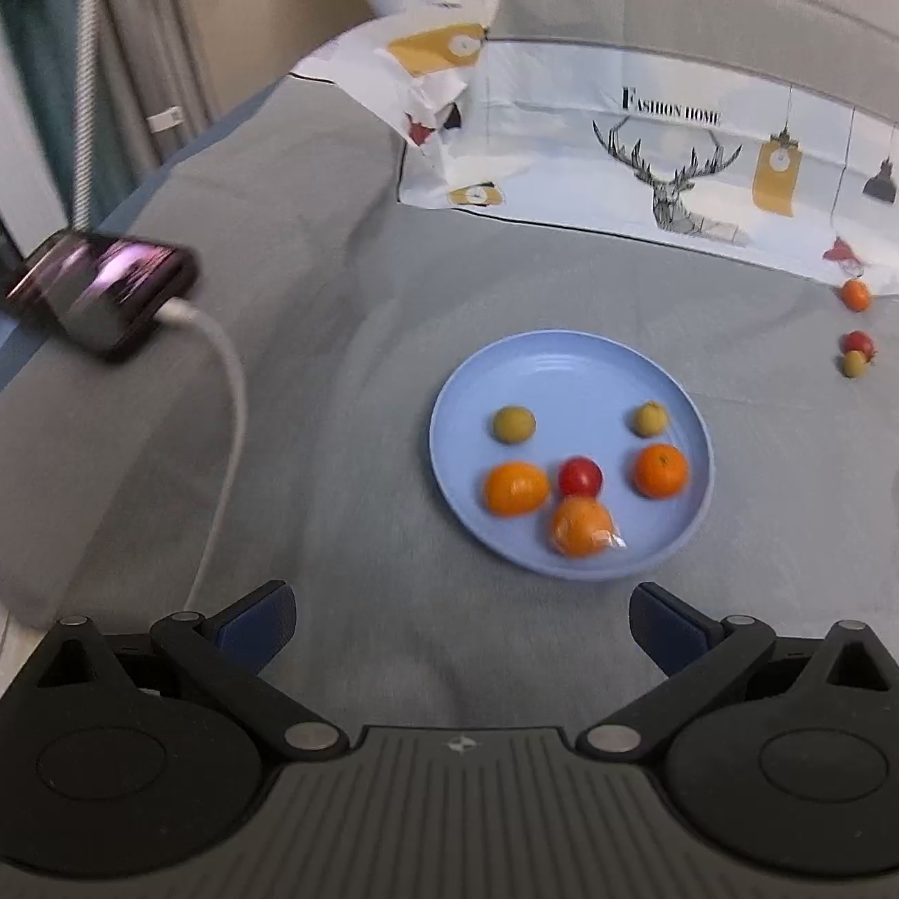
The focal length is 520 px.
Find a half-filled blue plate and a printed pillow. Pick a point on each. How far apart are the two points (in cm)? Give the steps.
Half-filled blue plate: pixel (681, 415), depth ~ 34.5 cm
Printed pillow: pixel (688, 159), depth ~ 50.9 cm
Gap in the image plane ~ 35.8 cm
Depth gap = 50.9 - 34.5 = 16.4 cm
Distance = sqrt(gap in the image plane**2 + depth gap**2) = sqrt(35.8**2 + 16.4**2) = 39.4 cm
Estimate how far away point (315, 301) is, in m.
0.31
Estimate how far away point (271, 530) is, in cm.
27.3
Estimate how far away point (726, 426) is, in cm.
36.2
